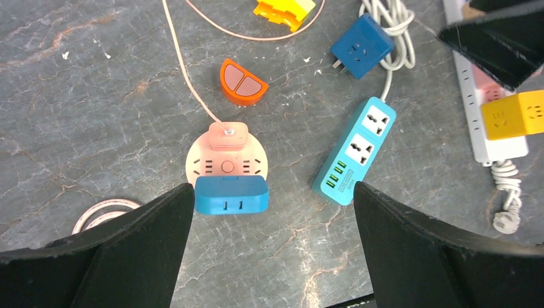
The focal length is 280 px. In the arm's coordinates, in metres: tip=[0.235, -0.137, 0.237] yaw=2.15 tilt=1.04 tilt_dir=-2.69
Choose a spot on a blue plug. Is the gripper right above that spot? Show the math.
Blue plug: at (231, 195)
Going straight down, the gripper lands at: (252, 192)
Gap right in the picture: about -0.017 m
Gap up in the picture: about -0.003 m
Picture right, in the arm's axes = (cos(yaw), sin(yaw)) = (cos(2.15), sin(2.15)) = (-0.547, 0.837)
Picture up, in the arm's axes = (-sin(yaw), cos(yaw)) = (-0.837, -0.547)
Move = gap right * picture right + gap up * picture up = -0.017 * (-0.547, 0.837) + (-0.003) * (-0.837, -0.547) = (0.012, -0.013) m
New position = tip + move = (0.235, -0.137) + (0.012, -0.013) = (0.247, -0.150) m
Length of the move = sqrt(0.012^2 + (-0.013)^2) = 0.018 m
Lined up (within 0.02 m)? 0.018 < 0.02, so yes
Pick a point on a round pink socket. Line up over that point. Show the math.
Round pink socket: at (226, 165)
Going straight down, the gripper lands at: (252, 192)
Gap right in the picture: about -0.018 m
Gap up in the picture: about 0.033 m
Picture right, in the arm's axes = (cos(yaw), sin(yaw)) = (cos(2.15), sin(2.15)) = (-0.547, 0.837)
Picture up, in the arm's axes = (-sin(yaw), cos(yaw)) = (-0.837, -0.547)
Move = gap right * picture right + gap up * picture up = -0.018 * (-0.547, 0.837) + 0.033 * (-0.837, -0.547) = (-0.018, -0.033) m
New position = tip + move = (0.235, -0.137) + (-0.018, -0.033) = (0.217, -0.170) m
Length of the move = sqrt((-0.018)^2 + (-0.033)^2) = 0.038 m
Lined up already (within 0.02 m)? 0.038 >= 0.02, so no
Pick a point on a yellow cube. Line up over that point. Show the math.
Yellow cube: at (516, 114)
Going straight down, the gripper lands at: (252, 192)
Gap right in the picture: about 0.375 m
Gap up in the picture: about 0.106 m
Picture right, in the arm's axes = (cos(yaw), sin(yaw)) = (cos(2.15), sin(2.15)) = (-0.547, 0.837)
Picture up, in the arm's axes = (-sin(yaw), cos(yaw)) = (-0.837, -0.547)
Move = gap right * picture right + gap up * picture up = 0.375 * (-0.547, 0.837) + 0.106 * (-0.837, -0.547) = (-0.294, 0.256) m
New position = tip + move = (0.235, -0.137) + (-0.294, 0.256) = (-0.059, 0.119) m
Length of the move = sqrt((-0.294)^2 + 0.256^2) = 0.390 m
Lined up already (within 0.02 m)? 0.390 >= 0.02, so no
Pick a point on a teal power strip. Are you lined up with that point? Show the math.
Teal power strip: at (354, 151)
Going straight down, the gripper lands at: (252, 192)
Gap right in the picture: about 0.153 m
Gap up in the picture: about 0.057 m
Picture right, in the arm's axes = (cos(yaw), sin(yaw)) = (cos(2.15), sin(2.15)) = (-0.547, 0.837)
Picture up, in the arm's axes = (-sin(yaw), cos(yaw)) = (-0.837, -0.547)
Move = gap right * picture right + gap up * picture up = 0.153 * (-0.547, 0.837) + 0.057 * (-0.837, -0.547) = (-0.131, 0.097) m
New position = tip + move = (0.235, -0.137) + (-0.131, 0.097) = (0.104, -0.040) m
Length of the move = sqrt((-0.131)^2 + 0.097^2) = 0.163 m
Lined up (within 0.02 m)? 0.163 >= 0.02, so no
